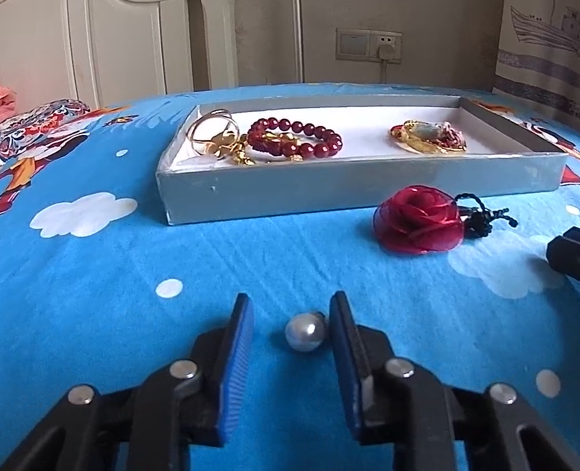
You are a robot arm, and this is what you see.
dist the point at (299, 288) to the point at (69, 362) (meters): 0.103
far object the point at (339, 219) vs the point at (208, 24): point at (208, 24)
deeper object, the point at (41, 278) vs the point at (69, 362): point at (41, 278)
